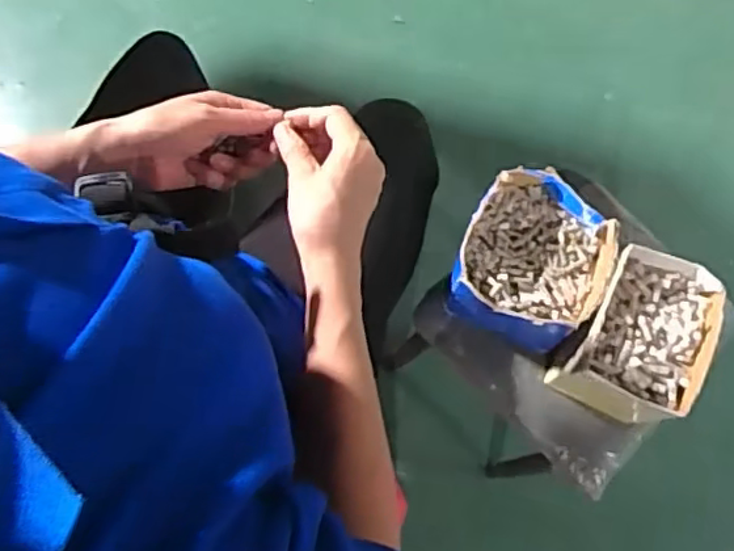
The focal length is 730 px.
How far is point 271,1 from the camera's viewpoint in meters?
1.402

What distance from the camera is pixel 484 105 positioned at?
1338 millimetres

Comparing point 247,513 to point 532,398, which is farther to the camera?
point 532,398

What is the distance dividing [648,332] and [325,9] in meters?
0.949

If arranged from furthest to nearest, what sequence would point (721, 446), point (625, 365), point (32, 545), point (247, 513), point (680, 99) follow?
point (680, 99), point (721, 446), point (625, 365), point (247, 513), point (32, 545)

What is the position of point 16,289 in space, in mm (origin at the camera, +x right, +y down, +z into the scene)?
(-125, 5, 262)

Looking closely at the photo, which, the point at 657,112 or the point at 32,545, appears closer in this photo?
the point at 32,545

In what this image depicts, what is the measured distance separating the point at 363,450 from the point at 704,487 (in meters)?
0.931

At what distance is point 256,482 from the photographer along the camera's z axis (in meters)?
0.273

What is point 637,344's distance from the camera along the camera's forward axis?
69.4cm

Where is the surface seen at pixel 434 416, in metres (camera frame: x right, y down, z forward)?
(0.111, 0.231, 1.203)

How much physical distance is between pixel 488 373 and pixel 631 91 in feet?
2.533

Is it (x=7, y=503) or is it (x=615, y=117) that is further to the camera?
(x=615, y=117)

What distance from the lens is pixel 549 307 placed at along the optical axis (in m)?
0.733

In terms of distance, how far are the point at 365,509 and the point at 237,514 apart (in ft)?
0.766

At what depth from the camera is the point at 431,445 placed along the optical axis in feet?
4.022

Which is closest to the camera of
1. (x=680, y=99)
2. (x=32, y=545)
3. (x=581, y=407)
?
(x=32, y=545)

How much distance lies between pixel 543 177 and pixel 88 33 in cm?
98.2

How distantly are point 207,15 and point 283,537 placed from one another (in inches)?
51.42

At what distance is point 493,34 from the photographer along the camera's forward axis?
1.378 metres

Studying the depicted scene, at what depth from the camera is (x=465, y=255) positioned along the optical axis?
0.731 metres

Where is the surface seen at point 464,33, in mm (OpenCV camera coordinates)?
(184, -455, 1379)

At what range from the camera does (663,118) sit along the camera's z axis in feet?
4.303
